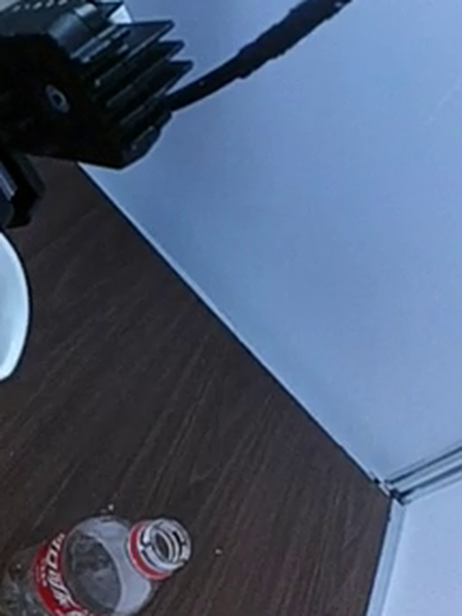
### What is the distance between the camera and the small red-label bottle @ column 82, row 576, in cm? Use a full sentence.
The small red-label bottle @ column 82, row 576 appears at a camera distance of 37.8 cm.

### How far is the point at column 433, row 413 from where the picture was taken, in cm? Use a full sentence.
The distance between the lens and the point at column 433, row 413 is 81.7 cm.

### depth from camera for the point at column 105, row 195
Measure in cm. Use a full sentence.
In this image, the depth of the point at column 105, row 195 is roughly 73.1 cm.

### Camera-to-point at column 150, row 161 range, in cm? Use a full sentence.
The point at column 150, row 161 appears at a camera distance of 75.9 cm.

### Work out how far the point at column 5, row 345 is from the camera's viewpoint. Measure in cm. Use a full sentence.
Seen from the camera, the point at column 5, row 345 lies at a depth of 10.4 cm.

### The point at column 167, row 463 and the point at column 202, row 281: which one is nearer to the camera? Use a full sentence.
Weighing the point at column 167, row 463 against the point at column 202, row 281 for camera distance, the nearer is the point at column 167, row 463.

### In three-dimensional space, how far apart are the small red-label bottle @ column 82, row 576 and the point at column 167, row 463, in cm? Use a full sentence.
As the crow flies, the small red-label bottle @ column 82, row 576 to the point at column 167, row 463 is 23.5 cm.

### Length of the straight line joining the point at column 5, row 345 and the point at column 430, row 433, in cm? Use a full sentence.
As the crow flies, the point at column 5, row 345 to the point at column 430, row 433 is 78.8 cm.

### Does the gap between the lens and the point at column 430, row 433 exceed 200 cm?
no

